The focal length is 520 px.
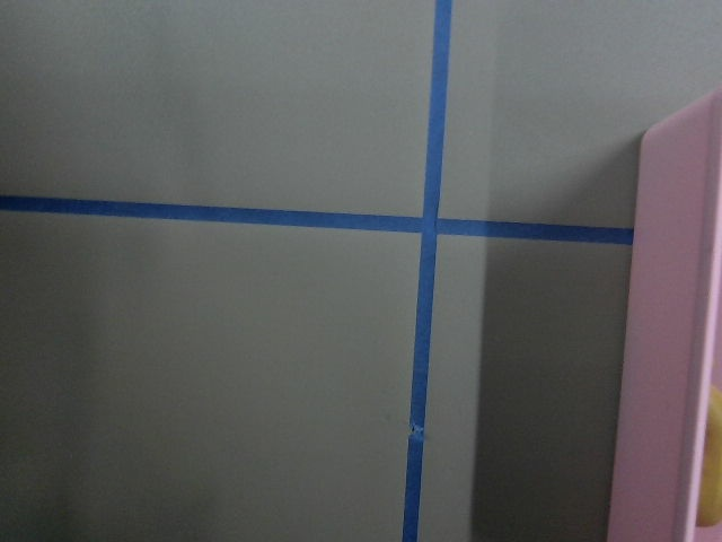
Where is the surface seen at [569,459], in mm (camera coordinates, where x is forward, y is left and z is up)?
(334, -132, -118)

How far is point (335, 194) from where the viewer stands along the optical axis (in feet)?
1.082

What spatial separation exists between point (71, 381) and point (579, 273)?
1.120 feet

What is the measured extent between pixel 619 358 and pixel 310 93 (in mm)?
252

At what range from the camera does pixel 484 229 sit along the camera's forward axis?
32.4 centimetres

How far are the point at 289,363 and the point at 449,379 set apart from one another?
4.11 inches

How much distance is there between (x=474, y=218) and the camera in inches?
12.75

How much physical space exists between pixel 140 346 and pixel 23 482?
0.136 m

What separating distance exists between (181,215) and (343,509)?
222mm

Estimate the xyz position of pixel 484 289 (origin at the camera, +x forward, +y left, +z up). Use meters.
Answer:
(0.328, -0.077, -0.010)

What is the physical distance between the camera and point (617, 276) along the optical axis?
12.60 inches

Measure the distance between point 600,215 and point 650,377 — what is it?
0.099 meters

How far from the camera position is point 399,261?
1.085 feet

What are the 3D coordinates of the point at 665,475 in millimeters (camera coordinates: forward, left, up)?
(251, -146, -97)

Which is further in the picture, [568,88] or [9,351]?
[9,351]

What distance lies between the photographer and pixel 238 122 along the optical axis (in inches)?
12.99

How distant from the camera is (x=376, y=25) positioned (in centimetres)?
31.7

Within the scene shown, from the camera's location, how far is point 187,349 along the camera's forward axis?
349mm

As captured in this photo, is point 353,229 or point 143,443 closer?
point 353,229

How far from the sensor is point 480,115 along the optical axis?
1.041 feet
